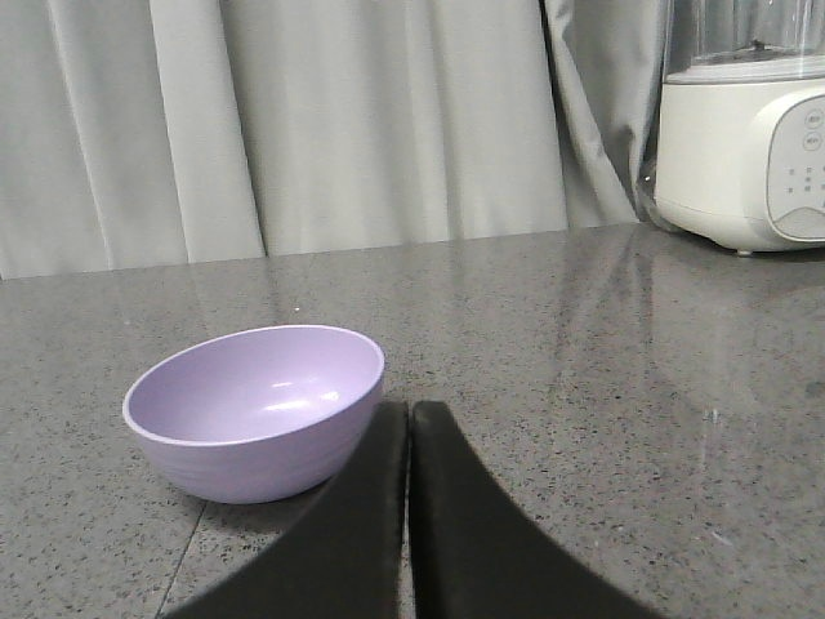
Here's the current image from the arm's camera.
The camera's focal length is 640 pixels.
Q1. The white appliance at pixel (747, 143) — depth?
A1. The camera is 22.9 inches from the white appliance at pixel (747, 143).

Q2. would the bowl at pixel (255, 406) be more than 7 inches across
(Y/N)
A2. N.

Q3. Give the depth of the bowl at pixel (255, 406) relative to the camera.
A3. Maybe 15.2 inches.

